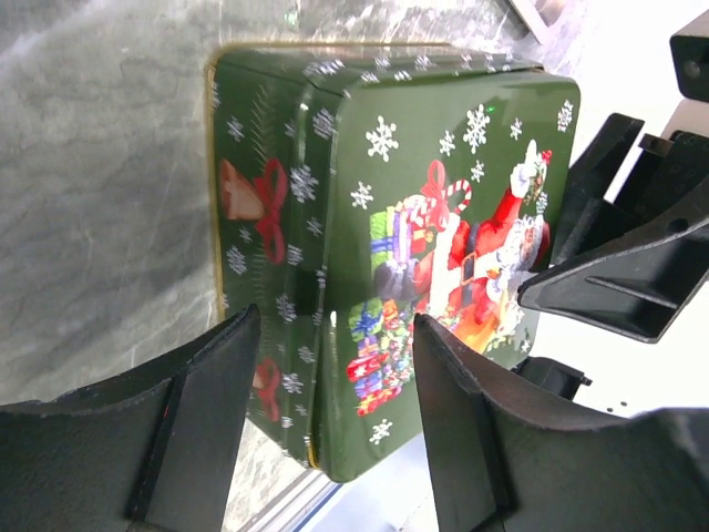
Of the point at (610, 59) and the point at (417, 214), the more remote from the camera is the point at (610, 59).
In the depth comparison of the point at (326, 104) and the point at (358, 59), the closer one is the point at (326, 104).
The depth of the point at (207, 84) is 13.8 centimeters.
Of the point at (216, 419) and the point at (421, 59), the more distant from the viewpoint is the point at (421, 59).
The point at (216, 419) lies at a distance from the point at (610, 59) of about 70.7 centimeters.
